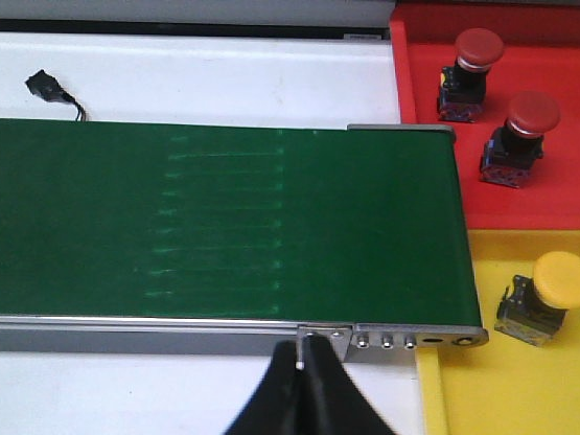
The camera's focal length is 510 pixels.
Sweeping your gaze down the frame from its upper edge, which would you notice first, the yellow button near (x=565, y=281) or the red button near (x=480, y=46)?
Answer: The red button.
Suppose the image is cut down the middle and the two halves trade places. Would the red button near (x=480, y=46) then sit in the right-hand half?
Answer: No.
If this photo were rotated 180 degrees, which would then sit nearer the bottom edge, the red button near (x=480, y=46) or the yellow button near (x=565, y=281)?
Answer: The red button.
